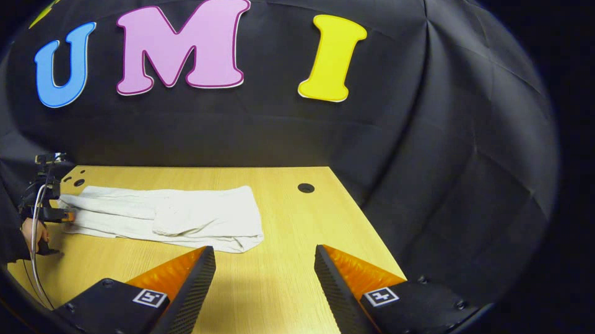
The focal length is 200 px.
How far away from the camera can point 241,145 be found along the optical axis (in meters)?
0.618

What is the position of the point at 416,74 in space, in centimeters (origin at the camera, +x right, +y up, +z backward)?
(45.4, 36.9, -55.2)

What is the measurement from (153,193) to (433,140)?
970 mm

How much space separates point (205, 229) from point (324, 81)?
548 millimetres

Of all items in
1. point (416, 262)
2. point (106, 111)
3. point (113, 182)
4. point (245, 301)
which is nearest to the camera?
point (245, 301)

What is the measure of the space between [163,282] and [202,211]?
16.26 inches

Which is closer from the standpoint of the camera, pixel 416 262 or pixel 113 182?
pixel 113 182

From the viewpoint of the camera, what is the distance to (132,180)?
505mm

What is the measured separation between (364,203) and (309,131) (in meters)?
0.490

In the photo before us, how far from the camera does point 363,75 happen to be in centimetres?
53.9

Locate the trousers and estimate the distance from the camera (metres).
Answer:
(164, 218), 0.391 metres

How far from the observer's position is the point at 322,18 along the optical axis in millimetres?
386

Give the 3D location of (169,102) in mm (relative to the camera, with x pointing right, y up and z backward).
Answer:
(-349, 208, -440)

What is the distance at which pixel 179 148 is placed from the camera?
22.16 inches

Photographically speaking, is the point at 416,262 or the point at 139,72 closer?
the point at 139,72

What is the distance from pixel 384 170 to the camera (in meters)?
0.778

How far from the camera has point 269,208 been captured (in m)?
0.541

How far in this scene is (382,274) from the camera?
9.7cm
